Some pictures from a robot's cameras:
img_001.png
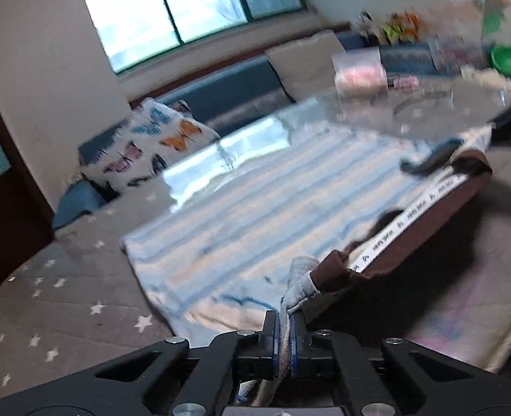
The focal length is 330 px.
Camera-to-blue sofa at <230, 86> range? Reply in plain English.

The distance from the camera to the blue sofa at <230, 86> comes out to 6.7 feet.

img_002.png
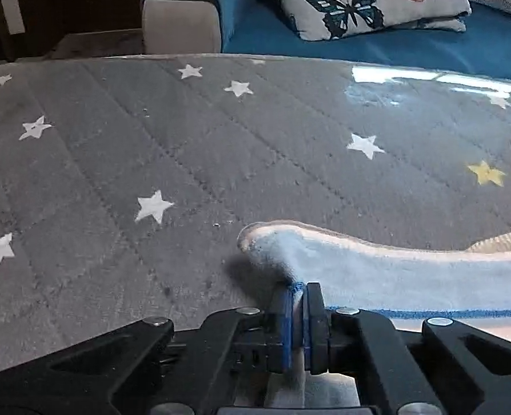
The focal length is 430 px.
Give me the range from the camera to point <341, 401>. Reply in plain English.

The estimated depth of point <341, 401> from the camera is 0.5 feet.

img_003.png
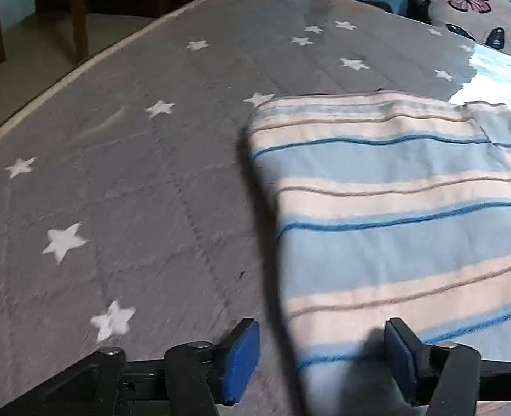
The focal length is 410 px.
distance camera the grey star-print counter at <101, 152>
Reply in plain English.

Along the camera's viewing axis, the grey star-print counter at <101, 152> is 0.8 feet out.

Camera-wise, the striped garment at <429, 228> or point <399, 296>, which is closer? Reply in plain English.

In the depth comparison of the striped garment at <429, 228> and point <399, 296>, the closer one is point <399, 296>.

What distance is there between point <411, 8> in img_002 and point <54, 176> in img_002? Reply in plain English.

Point <54, 176> in img_002 lies at a distance from point <411, 8> in img_002 of about 3.9 feet.

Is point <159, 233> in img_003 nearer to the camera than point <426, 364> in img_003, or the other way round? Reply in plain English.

Comparing point <426, 364> in img_003 with point <159, 233> in img_003, the nearer to the camera is point <426, 364> in img_003.

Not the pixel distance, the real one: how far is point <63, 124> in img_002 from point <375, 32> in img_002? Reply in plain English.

The distance from point <63, 124> in img_002 to point <375, 32> in img_002 is 3.6 feet.

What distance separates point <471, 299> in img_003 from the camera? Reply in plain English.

Point <471, 299> in img_003 lies at roughly 0.5 feet from the camera.

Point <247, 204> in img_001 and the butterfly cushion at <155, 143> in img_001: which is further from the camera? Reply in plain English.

Of point <247, 204> in img_001 and the butterfly cushion at <155, 143> in img_001, the more distant from the viewpoint is the butterfly cushion at <155, 143> in img_001.

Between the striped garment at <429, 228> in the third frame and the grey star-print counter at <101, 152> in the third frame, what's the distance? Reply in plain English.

Measured in 3D, the distance from the striped garment at <429, 228> in the third frame to the grey star-print counter at <101, 152> in the third frame is 0.7 feet.

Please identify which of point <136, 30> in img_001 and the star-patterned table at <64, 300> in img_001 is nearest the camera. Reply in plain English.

Between point <136, 30> in img_001 and the star-patterned table at <64, 300> in img_001, the one closer to the camera is the star-patterned table at <64, 300> in img_001.

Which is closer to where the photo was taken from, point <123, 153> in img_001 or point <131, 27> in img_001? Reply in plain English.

Of point <123, 153> in img_001 and point <131, 27> in img_001, nearest the camera position is point <123, 153> in img_001.

